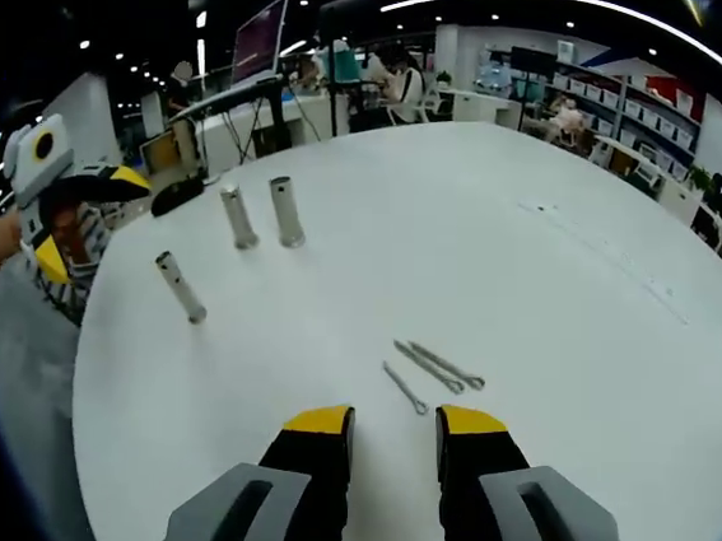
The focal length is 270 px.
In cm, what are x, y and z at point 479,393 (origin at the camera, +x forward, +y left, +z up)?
(13.3, -6.8, -7.1)

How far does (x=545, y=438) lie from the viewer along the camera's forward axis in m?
0.10

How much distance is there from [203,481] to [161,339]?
127 mm

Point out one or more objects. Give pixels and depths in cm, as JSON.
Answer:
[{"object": "white table", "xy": [539, 271], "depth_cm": 20.8}, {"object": "cotter pins", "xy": [437, 367], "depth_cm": 15.0}]

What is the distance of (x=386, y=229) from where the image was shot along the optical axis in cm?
26.7

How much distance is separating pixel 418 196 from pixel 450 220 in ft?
0.21

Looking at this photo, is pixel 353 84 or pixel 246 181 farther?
pixel 353 84

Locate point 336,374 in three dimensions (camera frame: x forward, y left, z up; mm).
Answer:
(152, 15, -62)

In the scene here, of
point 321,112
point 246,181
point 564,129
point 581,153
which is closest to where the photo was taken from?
point 246,181

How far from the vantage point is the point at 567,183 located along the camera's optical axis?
1.277 ft

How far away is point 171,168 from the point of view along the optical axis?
124.79 inches

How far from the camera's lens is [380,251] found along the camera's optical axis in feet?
0.79

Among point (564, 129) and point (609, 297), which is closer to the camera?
point (609, 297)

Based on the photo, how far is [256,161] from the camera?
511mm

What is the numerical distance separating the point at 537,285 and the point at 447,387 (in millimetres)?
129

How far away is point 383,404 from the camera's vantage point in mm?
136

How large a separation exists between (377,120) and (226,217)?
7.044ft

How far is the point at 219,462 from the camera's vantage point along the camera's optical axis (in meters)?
0.11
